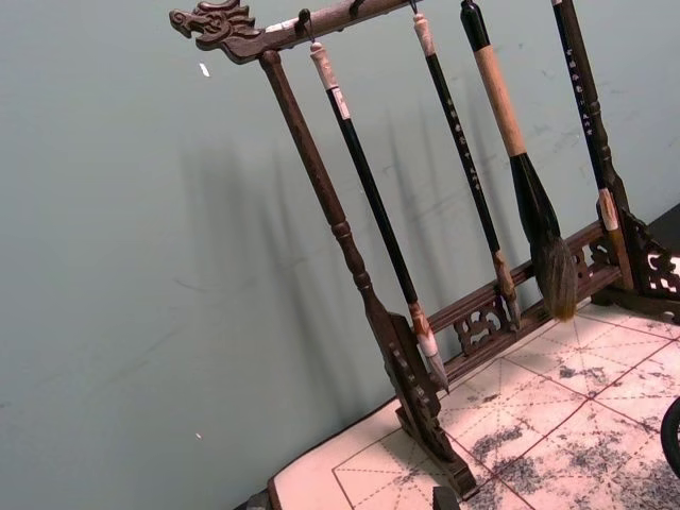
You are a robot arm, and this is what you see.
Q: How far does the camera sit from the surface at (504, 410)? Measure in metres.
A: 0.275
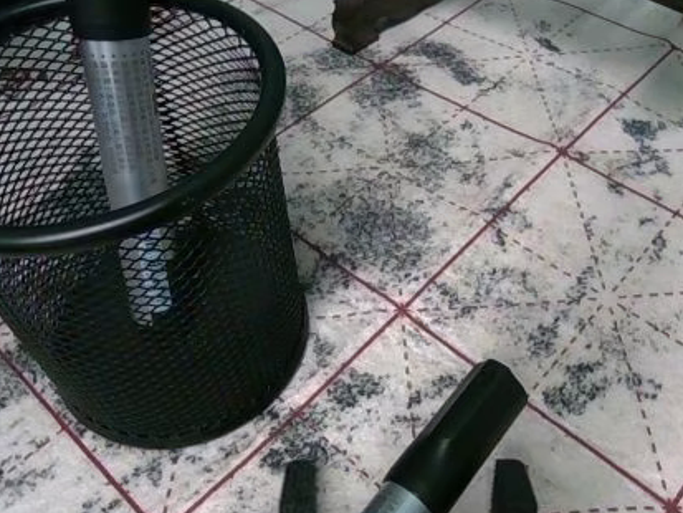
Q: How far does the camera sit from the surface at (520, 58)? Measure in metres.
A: 0.301
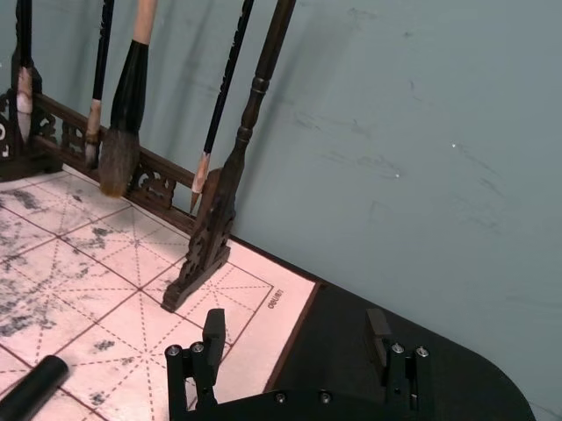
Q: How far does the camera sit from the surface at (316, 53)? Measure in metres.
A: 0.357
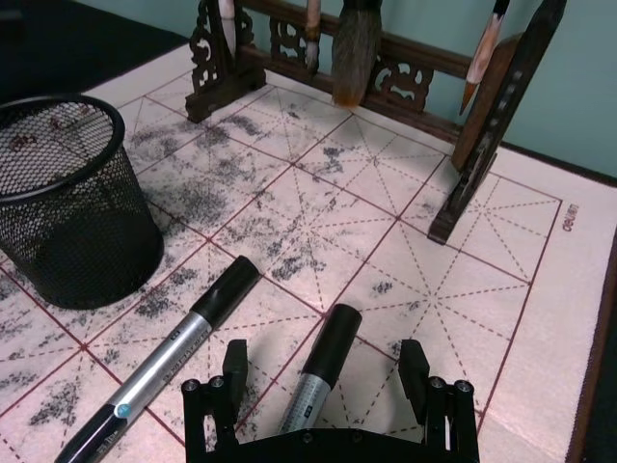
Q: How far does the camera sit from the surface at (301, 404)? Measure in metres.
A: 0.184
